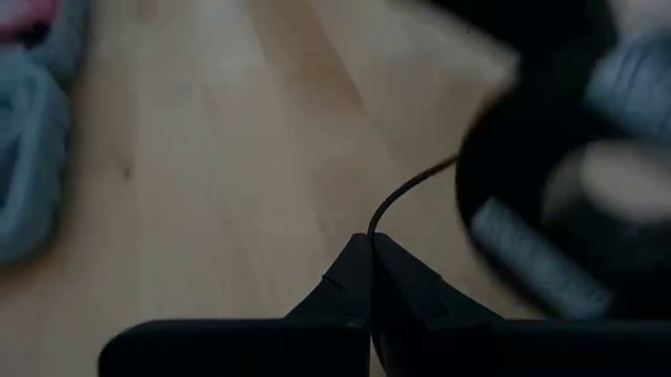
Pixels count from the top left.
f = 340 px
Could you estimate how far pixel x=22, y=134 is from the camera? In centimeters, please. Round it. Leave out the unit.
18

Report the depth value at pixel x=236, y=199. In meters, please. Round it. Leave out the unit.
0.17

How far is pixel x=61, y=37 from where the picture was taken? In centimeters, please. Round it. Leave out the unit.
23

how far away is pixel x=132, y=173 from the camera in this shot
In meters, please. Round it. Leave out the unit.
0.19

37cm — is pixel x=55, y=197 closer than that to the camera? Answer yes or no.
Yes.

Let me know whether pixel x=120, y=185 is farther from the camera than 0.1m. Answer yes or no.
Yes.

